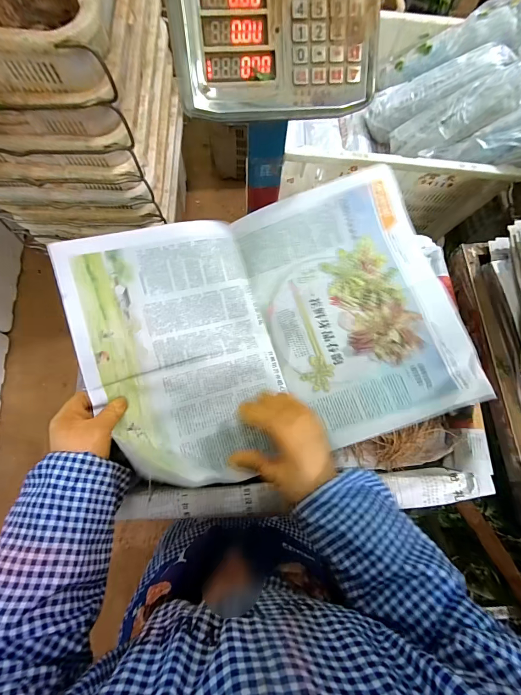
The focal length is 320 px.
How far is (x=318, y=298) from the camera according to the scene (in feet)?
1.643

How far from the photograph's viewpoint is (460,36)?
2.578 ft

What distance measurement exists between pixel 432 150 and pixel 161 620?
104.6cm

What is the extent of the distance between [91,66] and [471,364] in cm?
81.7

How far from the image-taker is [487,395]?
0.431 metres

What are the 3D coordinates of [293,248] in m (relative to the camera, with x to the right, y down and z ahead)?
(0.053, -0.160, 0.512)

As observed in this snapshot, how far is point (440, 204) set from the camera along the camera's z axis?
34.33 inches

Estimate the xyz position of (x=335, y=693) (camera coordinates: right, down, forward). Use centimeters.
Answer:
(4.3, 19.8, 18.1)

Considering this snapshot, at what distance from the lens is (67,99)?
0.620 m

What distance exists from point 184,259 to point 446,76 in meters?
0.857

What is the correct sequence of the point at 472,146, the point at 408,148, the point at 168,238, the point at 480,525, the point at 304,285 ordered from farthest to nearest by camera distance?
the point at 480,525, the point at 408,148, the point at 472,146, the point at 304,285, the point at 168,238

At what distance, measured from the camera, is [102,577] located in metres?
0.345

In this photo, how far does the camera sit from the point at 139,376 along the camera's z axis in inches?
17.25

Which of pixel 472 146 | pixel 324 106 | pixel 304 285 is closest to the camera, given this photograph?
pixel 324 106

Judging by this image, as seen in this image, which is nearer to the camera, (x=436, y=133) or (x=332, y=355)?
(x=332, y=355)

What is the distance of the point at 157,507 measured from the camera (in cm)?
43.6

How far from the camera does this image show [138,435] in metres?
0.431

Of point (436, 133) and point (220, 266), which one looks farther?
point (436, 133)

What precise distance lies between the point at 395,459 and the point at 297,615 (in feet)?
0.989

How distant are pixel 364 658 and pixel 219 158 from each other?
1.697 meters

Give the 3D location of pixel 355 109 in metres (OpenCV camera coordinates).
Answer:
(0.120, -0.302, 0.399)

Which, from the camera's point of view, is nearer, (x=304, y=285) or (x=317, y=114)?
(x=317, y=114)

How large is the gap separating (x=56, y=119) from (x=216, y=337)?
1.983 ft
